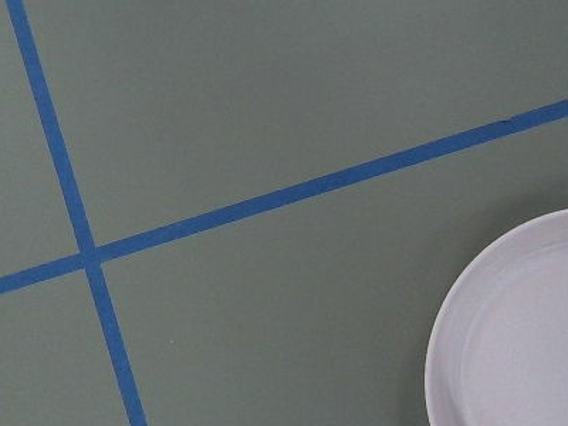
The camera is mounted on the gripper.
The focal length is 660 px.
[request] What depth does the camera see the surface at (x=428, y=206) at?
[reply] 15.8 inches
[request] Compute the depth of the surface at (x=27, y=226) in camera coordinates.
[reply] 16.4 inches
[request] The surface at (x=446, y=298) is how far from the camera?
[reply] 14.7 inches
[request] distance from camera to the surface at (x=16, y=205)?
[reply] 16.4 inches
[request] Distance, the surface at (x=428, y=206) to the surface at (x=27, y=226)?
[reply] 9.8 inches
